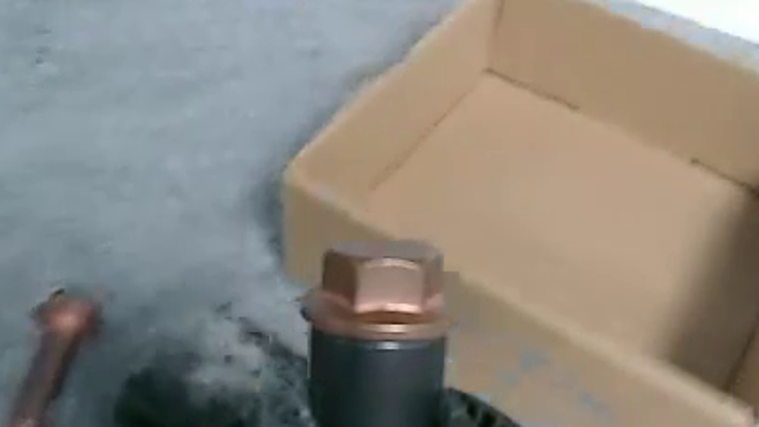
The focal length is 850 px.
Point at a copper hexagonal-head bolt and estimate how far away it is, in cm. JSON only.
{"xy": [384, 289], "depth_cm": 11.2}
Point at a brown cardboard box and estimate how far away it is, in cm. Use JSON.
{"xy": [623, 192], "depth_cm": 34.7}
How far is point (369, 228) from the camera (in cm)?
25.3
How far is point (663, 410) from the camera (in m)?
0.238
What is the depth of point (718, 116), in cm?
34.4
